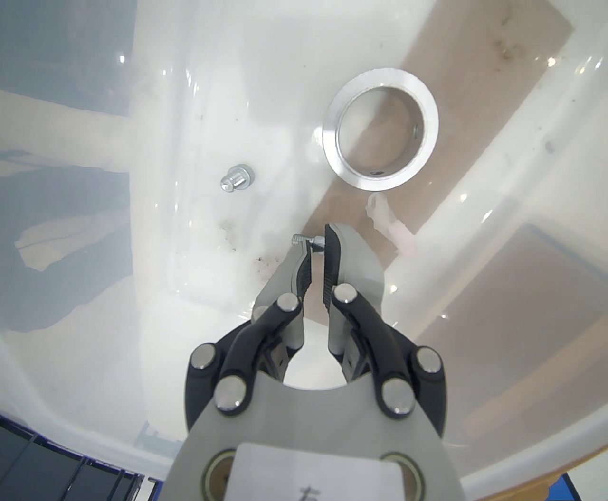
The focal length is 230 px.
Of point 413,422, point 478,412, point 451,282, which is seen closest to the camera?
point 413,422

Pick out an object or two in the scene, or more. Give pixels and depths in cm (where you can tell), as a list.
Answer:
- pale plastic clip (394, 226): 13.7 cm
- short bolt (236, 179): 11.0 cm
- metal ring (380, 135)
- small screw (297, 239)
- clear plastic bin (532, 156)

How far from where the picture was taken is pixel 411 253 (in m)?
0.147

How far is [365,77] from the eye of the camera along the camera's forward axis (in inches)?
3.71

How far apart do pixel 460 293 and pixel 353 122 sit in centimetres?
13.7

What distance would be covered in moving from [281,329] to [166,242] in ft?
0.363

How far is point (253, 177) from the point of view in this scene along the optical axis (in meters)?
0.123

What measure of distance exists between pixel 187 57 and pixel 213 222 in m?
0.082

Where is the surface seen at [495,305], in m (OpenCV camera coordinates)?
(0.112, 0.042, 0.138)

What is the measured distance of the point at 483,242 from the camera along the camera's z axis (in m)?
0.142

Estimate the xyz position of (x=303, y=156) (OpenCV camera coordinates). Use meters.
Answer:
(-0.005, -0.042, 0.117)

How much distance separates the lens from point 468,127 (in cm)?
10.9

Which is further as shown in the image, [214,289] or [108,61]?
[214,289]

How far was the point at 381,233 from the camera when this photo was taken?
14.0cm

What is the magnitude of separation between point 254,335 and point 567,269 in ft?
0.493

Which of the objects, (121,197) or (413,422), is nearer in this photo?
(413,422)

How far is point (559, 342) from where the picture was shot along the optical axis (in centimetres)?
9.7

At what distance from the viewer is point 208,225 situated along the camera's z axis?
5.42 inches
